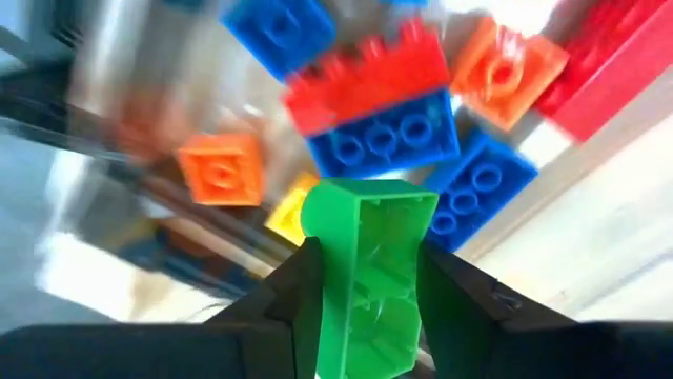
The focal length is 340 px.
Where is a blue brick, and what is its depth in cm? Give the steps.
Pixel: (401, 138)
Endpoints: (317, 166), (453, 121)
Size in the image = sqrt((453 - 317)^2 + (166 - 121)^2) = 143 px
Physical size ≈ 6.4 cm
Depth = focal length * physical size / size in the image = 340 * 6.4 / 143 = 15.2 cm
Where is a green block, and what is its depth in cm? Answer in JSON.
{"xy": [368, 216], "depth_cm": 10.5}
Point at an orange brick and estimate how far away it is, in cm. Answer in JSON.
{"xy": [508, 64], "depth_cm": 13.7}
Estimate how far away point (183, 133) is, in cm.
19.1
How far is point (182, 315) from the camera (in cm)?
28.4
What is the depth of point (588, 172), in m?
0.182
